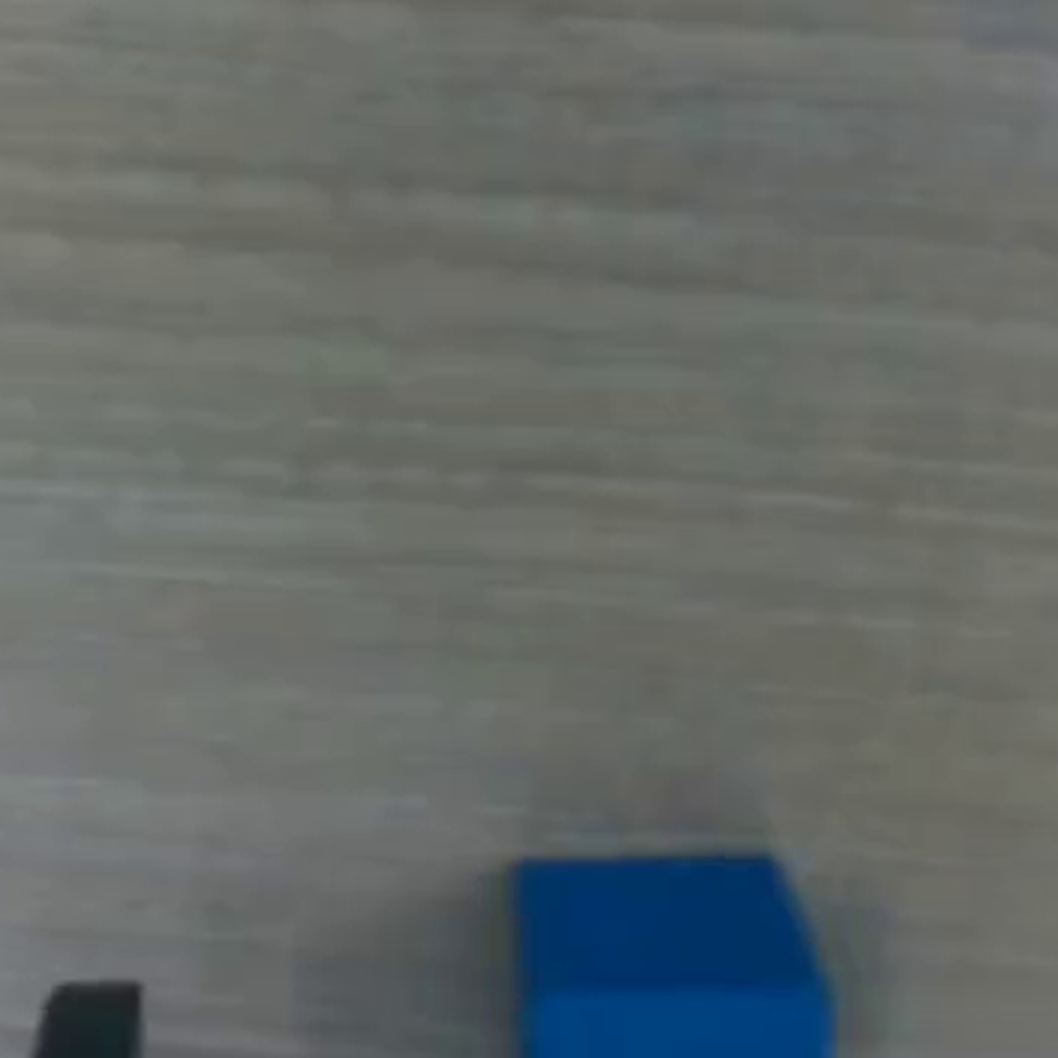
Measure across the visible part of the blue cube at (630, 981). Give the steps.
Physical size ~ 2.6 cm
Opposite edges: (521, 981), (825, 981)
Size in pixels = 825 - 521 = 304 px
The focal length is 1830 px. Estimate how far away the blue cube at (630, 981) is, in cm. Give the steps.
Depth = focal length * physical size / size in pixels = 1830 * 2.6 / 304 = 15.7 cm
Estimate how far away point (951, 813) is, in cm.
17.8
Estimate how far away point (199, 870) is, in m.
0.182
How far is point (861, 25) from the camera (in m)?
0.166
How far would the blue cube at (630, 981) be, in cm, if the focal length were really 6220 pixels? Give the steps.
Depth = focal length * physical size / size in pixels = 6220 * 2.6 / 304 = 53.2 cm
